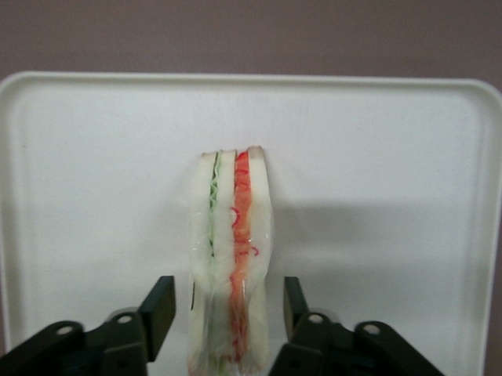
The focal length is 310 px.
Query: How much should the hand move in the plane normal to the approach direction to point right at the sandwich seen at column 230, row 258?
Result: 0.1 inches left / 0.4 inches up
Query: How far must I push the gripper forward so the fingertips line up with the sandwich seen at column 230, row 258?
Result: 0.8 inches
